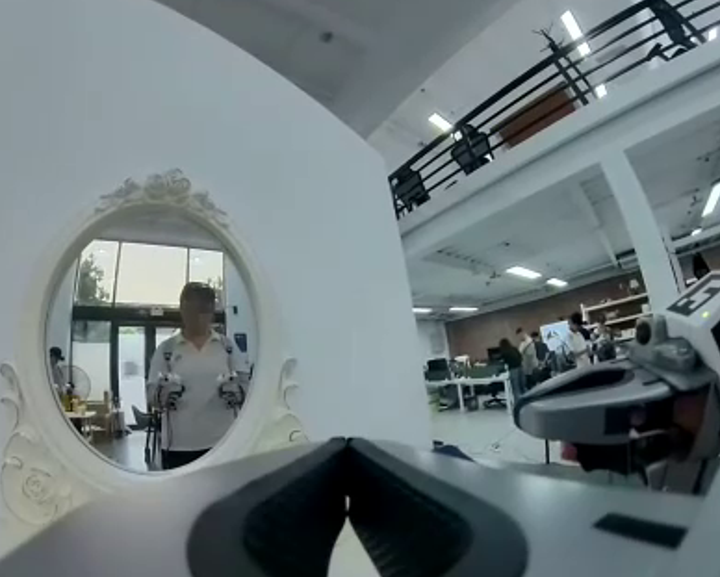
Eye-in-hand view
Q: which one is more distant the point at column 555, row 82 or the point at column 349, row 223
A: Farther: the point at column 555, row 82
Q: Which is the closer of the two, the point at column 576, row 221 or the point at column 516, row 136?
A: The closer one is the point at column 516, row 136.
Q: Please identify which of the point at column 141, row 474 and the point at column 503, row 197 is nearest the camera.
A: It's the point at column 141, row 474.
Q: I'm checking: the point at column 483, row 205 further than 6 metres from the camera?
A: No.
